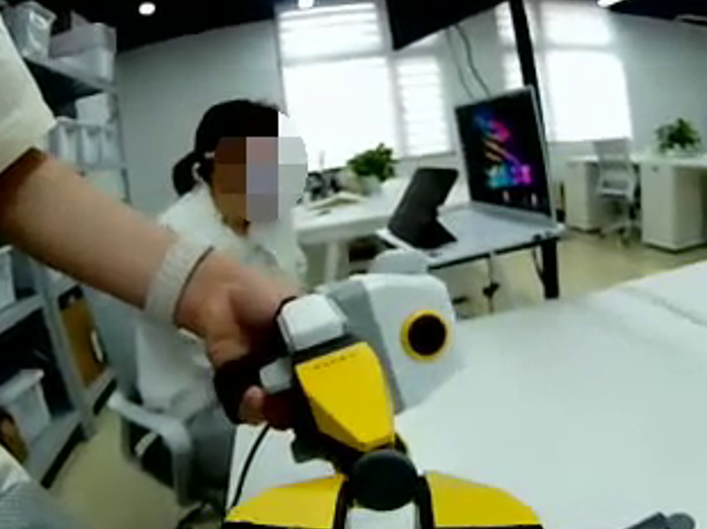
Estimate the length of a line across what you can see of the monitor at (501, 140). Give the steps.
Physical size ≈ 22.1 cm
Edges: (494, 99), (514, 209)
Size in pixels = sqrt((514 - 494)^2 + (209 - 99)^2) = 112 px
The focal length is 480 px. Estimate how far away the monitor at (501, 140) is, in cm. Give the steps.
Depth = focal length * physical size / size in pixels = 480 * 22.1 / 112 = 94.7 cm
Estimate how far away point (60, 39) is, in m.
2.294
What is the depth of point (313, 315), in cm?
19.0
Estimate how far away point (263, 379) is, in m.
0.230
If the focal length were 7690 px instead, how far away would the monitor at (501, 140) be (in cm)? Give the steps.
Depth = focal length * physical size / size in pixels = 7690 * 22.1 / 112 = 1517.4 cm
